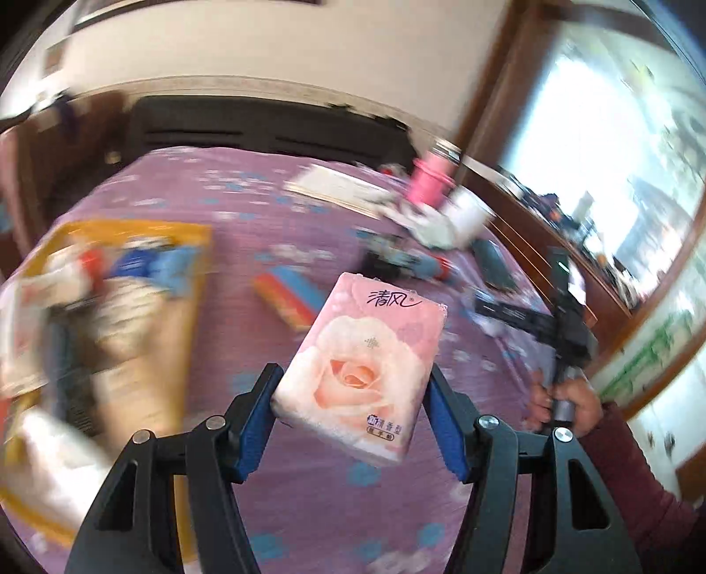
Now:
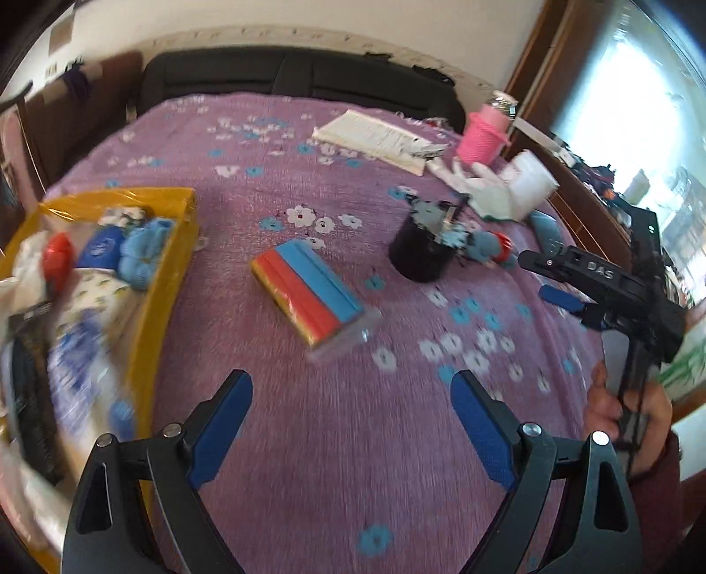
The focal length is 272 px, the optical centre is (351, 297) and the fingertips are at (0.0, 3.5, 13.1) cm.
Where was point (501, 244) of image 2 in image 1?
[440, 265]
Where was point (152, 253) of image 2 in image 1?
[178, 270]
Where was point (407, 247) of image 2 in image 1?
[366, 269]
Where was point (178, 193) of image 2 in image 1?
[193, 229]
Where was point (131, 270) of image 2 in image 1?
[162, 282]
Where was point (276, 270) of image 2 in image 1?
[275, 286]
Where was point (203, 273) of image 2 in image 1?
[214, 289]
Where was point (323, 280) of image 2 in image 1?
[308, 292]
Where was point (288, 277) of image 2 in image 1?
[285, 291]
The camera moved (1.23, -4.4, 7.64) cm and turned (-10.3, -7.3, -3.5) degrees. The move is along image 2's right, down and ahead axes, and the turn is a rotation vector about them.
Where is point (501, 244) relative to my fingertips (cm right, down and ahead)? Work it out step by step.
Match in image 1: (440, 265)
Lens distortion: too large to triangulate
Depth ≈ 27.5 cm
Right of the camera ≈ 17.2 cm
Down from the camera ≈ -6.1 cm
From the fingertips = (right, down, depth) - fingertips = (17.2, -6.1, 27.5) - (0.0, 3.5, 13.1) = (17.2, -9.6, 14.4) cm
Between the fingers? no
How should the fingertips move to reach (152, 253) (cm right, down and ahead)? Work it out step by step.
Match in image 1: (178, 270)
Lens distortion: too large to triangulate
Depth ≈ 15.0 cm
Right of the camera ≈ -13.9 cm
Down from the camera ≈ -3.1 cm
From the fingertips = (right, down, depth) - fingertips = (-13.9, -3.1, 15.0) - (0.0, 3.5, 13.1) = (-13.9, -6.6, 1.9) cm
Between the fingers? no
